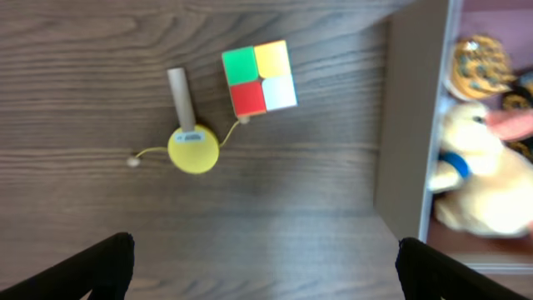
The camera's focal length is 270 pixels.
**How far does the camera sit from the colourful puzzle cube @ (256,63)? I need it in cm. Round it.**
Looks like 20 centimetres.

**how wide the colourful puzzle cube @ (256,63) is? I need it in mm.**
It measures about 49 millimetres.

